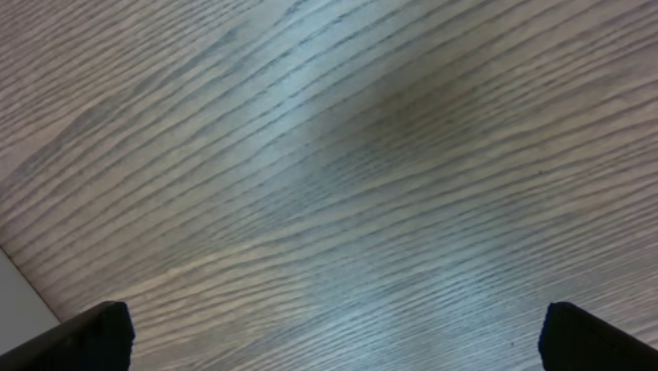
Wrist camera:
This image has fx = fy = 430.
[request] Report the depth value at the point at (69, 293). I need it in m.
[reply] 0.315 m.
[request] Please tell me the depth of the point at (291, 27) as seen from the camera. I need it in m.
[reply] 0.246 m.
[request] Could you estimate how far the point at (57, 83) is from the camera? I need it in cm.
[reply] 26.7 cm.
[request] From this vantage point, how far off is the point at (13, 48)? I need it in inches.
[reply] 10.3 in.
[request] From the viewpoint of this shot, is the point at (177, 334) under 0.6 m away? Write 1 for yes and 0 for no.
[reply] 1
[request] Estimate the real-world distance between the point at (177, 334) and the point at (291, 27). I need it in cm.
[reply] 23.1 cm.
